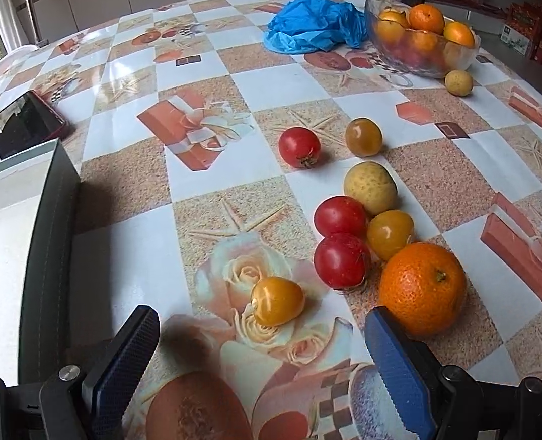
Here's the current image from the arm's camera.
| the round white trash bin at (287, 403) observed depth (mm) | Not in the image. |
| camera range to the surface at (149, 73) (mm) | 263 |
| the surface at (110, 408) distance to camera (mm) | 61 |
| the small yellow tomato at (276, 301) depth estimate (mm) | 112 |
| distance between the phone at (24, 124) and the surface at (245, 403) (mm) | 305 |
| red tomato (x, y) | (299, 147) |
